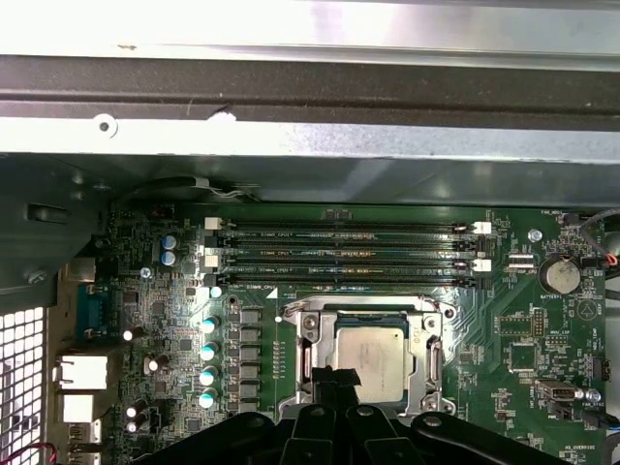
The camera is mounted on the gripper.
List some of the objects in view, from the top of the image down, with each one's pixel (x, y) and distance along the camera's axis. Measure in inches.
1. black memory slot: [257, 226], 8.7 in
2. cylindrical capacitor: [170, 241], 8.4 in
3. black memory slot: [325, 243], 8.7 in
4. cylindrical capacitor: [168, 258], 8.4 in
5. cylindrical capacitor: [215, 292], 8.4 in
6. green motherboard: [493, 319], 8.9 in
7. cylindrical capacitor: [210, 324], 8.4 in
8. cylindrical capacitor: [130, 334], 8.2 in
9. metal CPU socket bracket: [393, 344], 8.5 in
10. cylindrical capacitor: [207, 353], 8.3 in
11. cylindrical capacitor: [158, 362], 8.2 in
12. cylindrical capacitor: [208, 375], 8.3 in
13. cylindrical capacitor: [208, 396], 8.3 in
14. cylindrical capacitor: [140, 405], 8.3 in
15. cylindrical capacitor: [139, 419], 8.2 in

